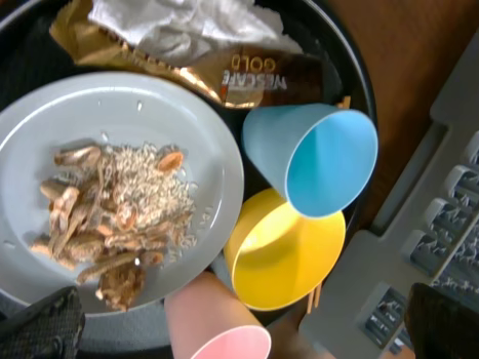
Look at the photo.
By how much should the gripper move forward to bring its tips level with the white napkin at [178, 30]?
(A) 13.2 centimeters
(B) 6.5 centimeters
A
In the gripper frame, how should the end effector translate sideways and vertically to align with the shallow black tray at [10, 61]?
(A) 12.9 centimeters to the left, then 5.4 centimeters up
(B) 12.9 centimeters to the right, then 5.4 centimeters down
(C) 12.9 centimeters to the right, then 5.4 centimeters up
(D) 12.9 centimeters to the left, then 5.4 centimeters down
A
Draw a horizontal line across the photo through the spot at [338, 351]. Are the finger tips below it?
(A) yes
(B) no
B
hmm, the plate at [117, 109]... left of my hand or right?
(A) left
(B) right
A
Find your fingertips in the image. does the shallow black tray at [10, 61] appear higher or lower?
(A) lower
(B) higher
B
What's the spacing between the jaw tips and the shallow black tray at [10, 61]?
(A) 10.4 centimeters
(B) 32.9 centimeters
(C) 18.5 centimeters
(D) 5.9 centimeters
C
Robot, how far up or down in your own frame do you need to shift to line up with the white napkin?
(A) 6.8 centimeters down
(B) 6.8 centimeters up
B
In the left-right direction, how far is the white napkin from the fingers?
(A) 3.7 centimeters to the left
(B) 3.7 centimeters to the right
A
